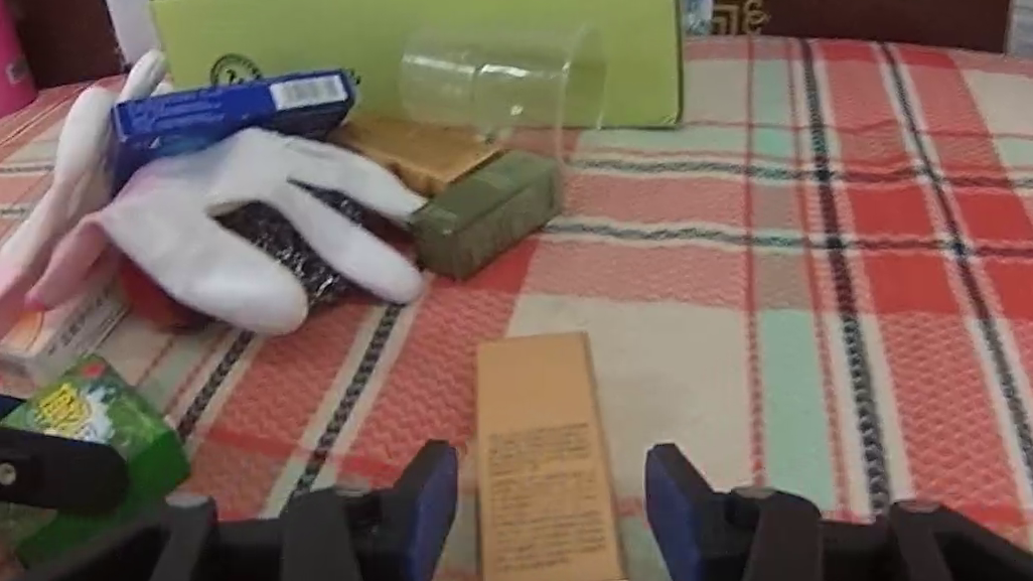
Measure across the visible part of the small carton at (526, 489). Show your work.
Actual span ~ 3.0 cm
Endpoints: (479, 495), (610, 480)
Apparent span = sqrt((610 - 479)**2 + (495 - 480)**2) = 132 px
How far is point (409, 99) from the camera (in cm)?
31.5
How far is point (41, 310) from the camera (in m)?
0.22
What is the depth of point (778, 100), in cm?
36.3
